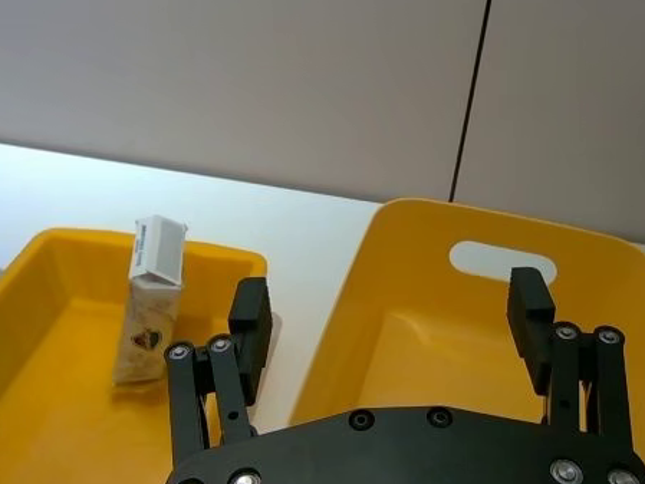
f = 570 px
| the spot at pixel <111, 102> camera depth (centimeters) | 60.0 |
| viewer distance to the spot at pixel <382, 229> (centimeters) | 41.0 |
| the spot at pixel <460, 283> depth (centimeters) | 45.0 |
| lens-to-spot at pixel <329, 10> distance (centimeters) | 48.2 |
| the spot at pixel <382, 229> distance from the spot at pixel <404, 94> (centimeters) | 17.2 |
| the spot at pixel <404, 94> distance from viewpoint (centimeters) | 51.9 |
